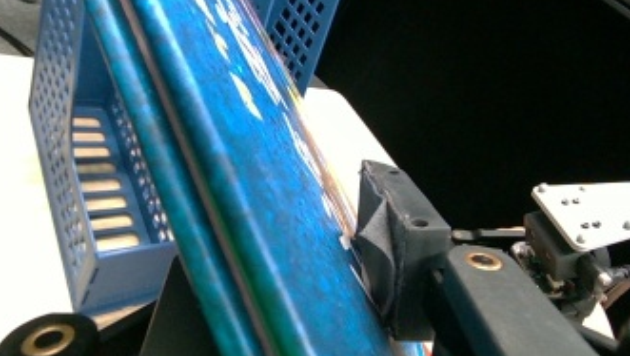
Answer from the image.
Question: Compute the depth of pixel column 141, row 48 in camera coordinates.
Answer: 5.9 cm

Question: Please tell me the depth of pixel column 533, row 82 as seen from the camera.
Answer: 120.3 cm

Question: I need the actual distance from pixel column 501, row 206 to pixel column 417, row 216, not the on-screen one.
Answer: 132.8 cm

